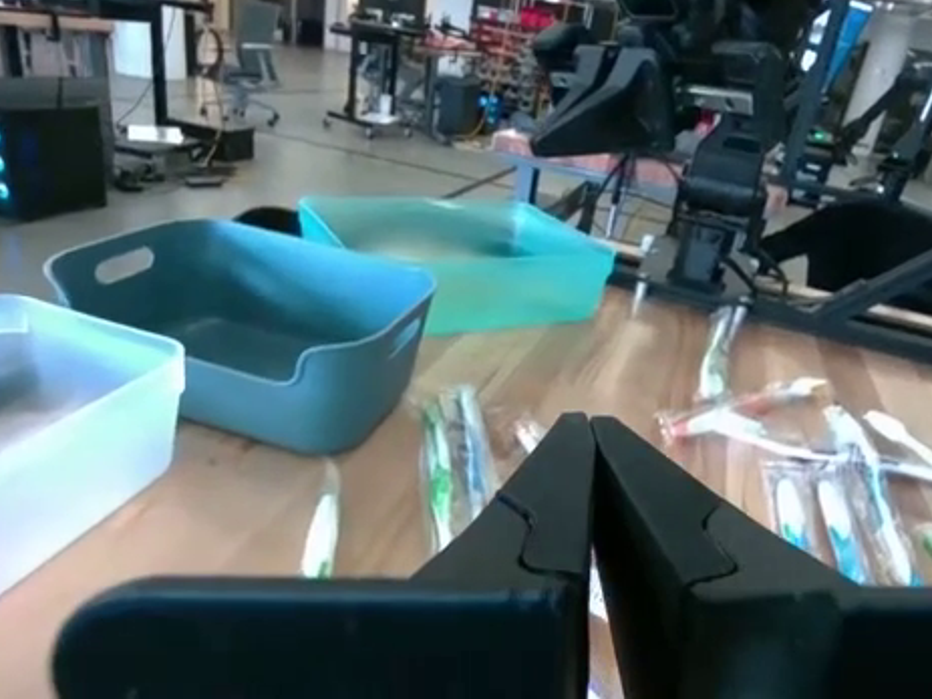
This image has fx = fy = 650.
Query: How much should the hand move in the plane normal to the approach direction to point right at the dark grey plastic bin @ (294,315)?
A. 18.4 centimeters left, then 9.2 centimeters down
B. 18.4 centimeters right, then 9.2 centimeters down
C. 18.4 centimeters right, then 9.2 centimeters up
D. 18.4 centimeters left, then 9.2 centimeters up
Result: A
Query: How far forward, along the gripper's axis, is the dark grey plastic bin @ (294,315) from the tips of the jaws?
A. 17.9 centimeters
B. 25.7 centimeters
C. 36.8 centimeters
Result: C
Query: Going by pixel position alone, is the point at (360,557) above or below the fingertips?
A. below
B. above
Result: A
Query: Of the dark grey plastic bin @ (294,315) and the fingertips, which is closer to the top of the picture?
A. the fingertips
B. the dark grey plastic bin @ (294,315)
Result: B
